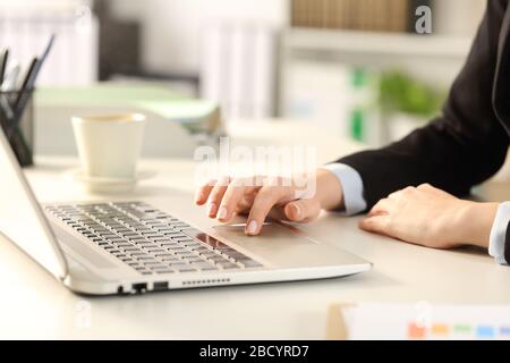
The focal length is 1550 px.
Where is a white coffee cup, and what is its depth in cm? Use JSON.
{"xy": [109, 144], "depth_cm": 170.7}
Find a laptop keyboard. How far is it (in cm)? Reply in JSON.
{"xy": [151, 238], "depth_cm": 139.5}
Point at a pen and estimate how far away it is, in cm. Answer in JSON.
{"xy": [28, 85], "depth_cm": 184.2}
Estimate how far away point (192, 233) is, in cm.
142.3
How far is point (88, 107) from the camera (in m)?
2.006
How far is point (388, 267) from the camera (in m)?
1.389
